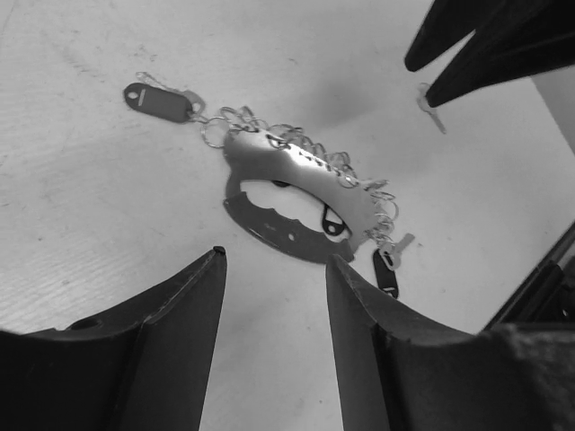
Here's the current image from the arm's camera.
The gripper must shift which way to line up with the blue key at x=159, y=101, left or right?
Left.
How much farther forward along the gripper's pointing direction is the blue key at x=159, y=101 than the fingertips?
Roughly 14.5 cm.
